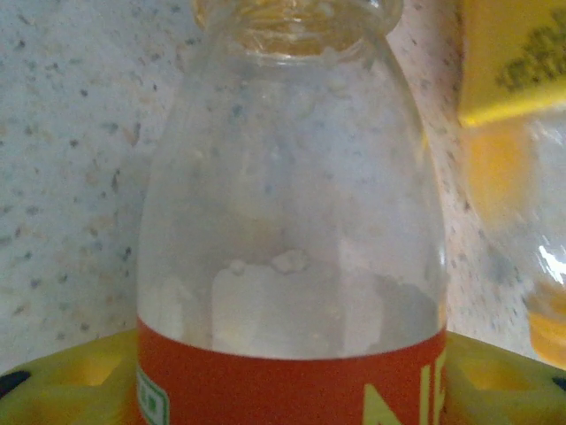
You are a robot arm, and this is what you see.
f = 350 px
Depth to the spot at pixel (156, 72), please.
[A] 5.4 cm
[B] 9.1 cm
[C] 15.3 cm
B

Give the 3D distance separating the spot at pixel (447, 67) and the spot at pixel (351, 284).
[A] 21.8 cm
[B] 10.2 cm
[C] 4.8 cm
B

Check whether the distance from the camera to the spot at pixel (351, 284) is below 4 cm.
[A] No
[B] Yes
A

